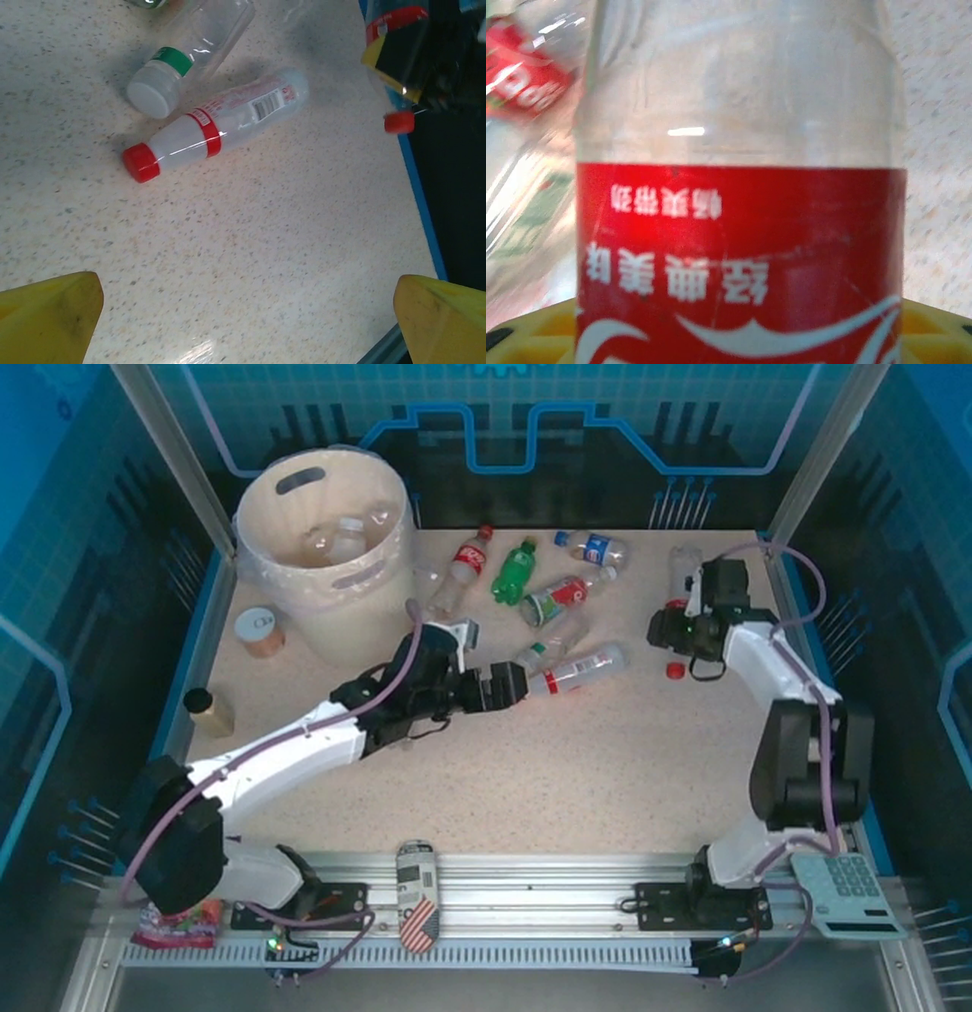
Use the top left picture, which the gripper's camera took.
The spot at column 441, row 166 is farther from the camera than the spot at column 121, row 41 by 31.6 centimetres.
The actual distance between the red-capped bottle at column 221, row 125 and the spot at column 400, row 185 is close to 42.5 centimetres.
The distance of the spot at column 441, row 166 from the spot at column 121, row 41 is about 60.7 centimetres.
From where the picture was taken, the red-capped bottle at column 221, row 125 is about 25.8 centimetres away.
Looking through the camera, the spot at column 426, row 78 is about 28.2 centimetres away.
The segment joining the spot at column 47, row 115 and the spot at column 426, row 78 has a length of 33.3 centimetres.
Along the camera's viewing axis, the spot at column 315, row 353 is 33.0 centimetres out.
